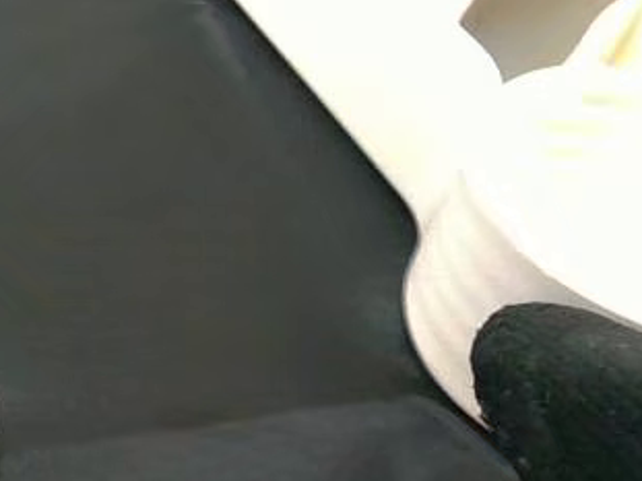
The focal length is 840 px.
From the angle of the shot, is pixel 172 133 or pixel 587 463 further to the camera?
pixel 172 133

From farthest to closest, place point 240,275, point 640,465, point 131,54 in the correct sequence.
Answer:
point 131,54 > point 240,275 > point 640,465

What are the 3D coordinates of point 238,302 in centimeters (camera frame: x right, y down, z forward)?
(-1.4, 1.0, 13.9)

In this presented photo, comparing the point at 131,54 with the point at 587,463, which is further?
the point at 131,54

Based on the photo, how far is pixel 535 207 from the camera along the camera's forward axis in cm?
12.3

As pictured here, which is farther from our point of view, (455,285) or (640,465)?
(455,285)

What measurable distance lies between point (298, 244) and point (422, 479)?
51 millimetres

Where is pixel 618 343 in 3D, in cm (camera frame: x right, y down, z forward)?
(2.9, 1.0, 8.7)

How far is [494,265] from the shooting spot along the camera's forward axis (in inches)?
4.87

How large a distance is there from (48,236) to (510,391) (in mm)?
81

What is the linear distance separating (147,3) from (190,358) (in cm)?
10.8

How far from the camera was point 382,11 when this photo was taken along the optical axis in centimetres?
16.8

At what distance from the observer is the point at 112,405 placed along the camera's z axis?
0.379ft

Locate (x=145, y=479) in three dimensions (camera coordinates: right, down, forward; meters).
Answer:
(-0.023, 0.032, 0.108)

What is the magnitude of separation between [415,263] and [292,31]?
7.4 centimetres

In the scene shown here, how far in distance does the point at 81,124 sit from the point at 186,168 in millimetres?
23

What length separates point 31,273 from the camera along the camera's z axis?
13.1 centimetres

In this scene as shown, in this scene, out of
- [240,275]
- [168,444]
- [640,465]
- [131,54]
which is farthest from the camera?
[131,54]

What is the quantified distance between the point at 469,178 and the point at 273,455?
0.162 ft

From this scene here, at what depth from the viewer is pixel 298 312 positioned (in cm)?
14.2

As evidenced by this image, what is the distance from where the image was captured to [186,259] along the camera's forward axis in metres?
0.144

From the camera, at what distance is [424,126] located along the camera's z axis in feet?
0.531

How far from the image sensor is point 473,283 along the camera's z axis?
129mm
